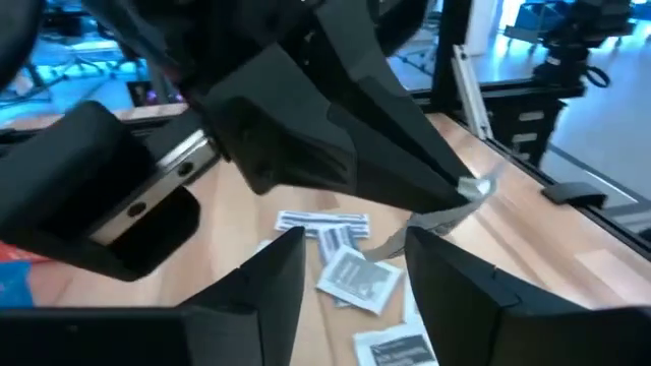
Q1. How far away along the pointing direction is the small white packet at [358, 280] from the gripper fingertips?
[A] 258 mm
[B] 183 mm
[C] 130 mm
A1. C

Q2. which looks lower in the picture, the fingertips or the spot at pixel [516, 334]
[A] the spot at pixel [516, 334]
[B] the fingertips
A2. A

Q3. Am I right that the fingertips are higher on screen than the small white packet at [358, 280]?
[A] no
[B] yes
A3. B

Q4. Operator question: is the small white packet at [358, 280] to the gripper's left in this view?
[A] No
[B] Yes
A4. A

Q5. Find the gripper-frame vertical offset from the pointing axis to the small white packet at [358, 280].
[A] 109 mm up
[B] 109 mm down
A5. B

